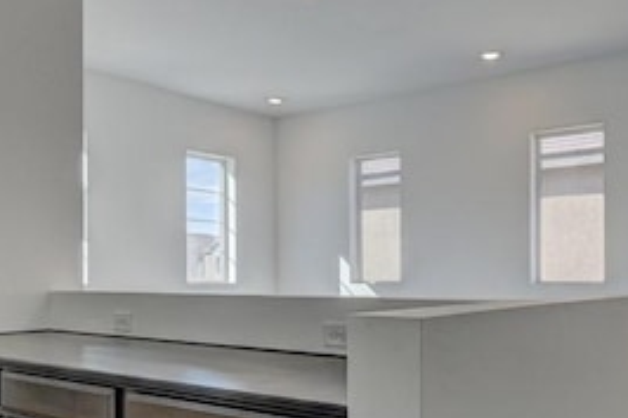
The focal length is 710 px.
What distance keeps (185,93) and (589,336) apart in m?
5.22

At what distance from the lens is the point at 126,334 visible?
3.19 metres

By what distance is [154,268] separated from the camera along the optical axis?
6.24 m

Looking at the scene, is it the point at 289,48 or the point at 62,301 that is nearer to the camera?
the point at 62,301

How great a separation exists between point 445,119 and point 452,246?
113 cm

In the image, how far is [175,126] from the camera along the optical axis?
661cm

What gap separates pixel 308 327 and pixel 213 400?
2.51ft

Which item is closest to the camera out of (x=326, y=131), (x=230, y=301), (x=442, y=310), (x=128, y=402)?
(x=442, y=310)

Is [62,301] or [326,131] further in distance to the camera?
[326,131]

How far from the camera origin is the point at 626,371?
2.24m

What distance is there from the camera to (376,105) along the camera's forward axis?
6730 mm

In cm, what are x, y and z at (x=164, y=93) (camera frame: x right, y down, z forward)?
(-130, -100, 652)

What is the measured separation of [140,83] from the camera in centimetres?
632

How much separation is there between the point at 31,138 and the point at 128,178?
8.58ft

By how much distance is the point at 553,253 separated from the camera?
219 inches

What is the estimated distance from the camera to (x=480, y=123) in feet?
19.8

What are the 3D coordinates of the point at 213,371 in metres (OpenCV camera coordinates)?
(-0.29, 0.48, 2.06)

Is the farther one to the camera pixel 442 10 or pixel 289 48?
pixel 289 48

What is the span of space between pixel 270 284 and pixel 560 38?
380cm

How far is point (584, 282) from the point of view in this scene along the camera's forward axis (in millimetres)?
5355

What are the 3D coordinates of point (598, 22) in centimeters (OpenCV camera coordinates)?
(189, -122, 462)

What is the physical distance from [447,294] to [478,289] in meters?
0.29

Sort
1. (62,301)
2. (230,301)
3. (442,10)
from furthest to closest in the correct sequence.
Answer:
1. (442,10)
2. (62,301)
3. (230,301)
